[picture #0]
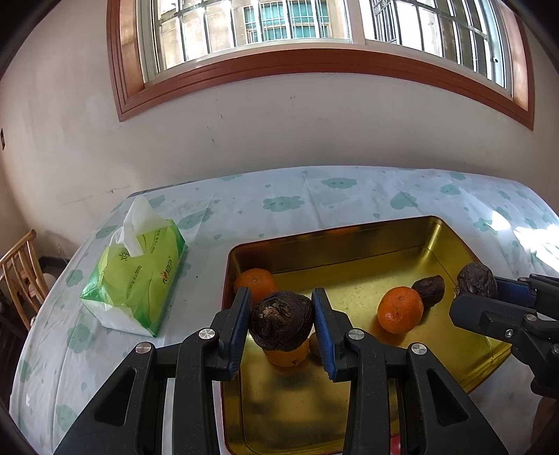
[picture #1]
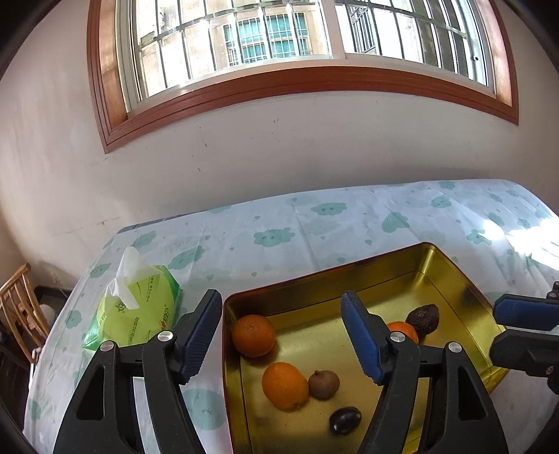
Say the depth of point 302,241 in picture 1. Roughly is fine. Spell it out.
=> Three hundred twenty-three millimetres
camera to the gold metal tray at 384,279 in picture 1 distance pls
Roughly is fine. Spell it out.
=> Two hundred twenty-six millimetres
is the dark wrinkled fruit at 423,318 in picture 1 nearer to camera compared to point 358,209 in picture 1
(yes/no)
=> Yes
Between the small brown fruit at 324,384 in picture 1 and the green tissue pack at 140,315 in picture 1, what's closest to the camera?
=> The small brown fruit
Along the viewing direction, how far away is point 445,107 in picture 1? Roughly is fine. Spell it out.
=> Four hundred one millimetres
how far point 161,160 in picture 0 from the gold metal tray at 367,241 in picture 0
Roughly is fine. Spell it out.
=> Six hundred fifty-seven millimetres
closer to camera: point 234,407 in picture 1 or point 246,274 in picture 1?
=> Point 234,407 in picture 1
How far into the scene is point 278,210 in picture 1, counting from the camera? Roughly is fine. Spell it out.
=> Four hundred six millimetres
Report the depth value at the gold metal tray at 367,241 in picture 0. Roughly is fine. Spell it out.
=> Two hundred thirteen millimetres
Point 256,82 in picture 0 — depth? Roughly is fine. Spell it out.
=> Four hundred thirty-five millimetres
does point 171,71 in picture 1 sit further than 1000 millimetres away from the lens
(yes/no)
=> No
